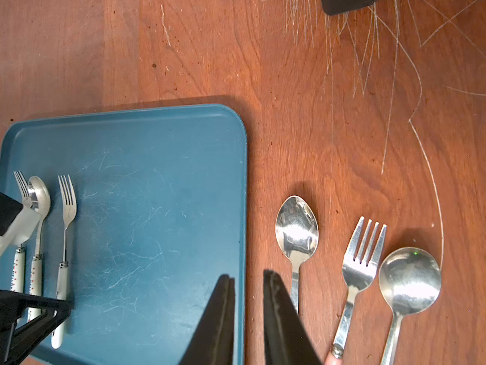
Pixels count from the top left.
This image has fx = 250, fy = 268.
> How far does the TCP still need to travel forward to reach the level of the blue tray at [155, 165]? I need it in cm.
16.8 centimetres
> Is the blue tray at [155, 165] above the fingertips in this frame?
yep
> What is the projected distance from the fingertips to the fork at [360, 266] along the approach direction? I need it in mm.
70 millimetres
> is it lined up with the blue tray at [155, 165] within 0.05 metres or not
nope
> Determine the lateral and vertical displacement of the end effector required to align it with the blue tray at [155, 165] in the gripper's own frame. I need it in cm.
left 10.7 centimetres, then down 4.7 centimetres
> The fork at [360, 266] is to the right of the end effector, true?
yep
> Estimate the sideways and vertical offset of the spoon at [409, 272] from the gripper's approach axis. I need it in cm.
right 10.5 centimetres, then down 5.7 centimetres
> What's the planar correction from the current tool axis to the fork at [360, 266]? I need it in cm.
right 8.0 centimetres, then down 7.2 centimetres
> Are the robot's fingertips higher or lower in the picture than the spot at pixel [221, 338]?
higher
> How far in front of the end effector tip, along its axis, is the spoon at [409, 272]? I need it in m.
0.054 metres
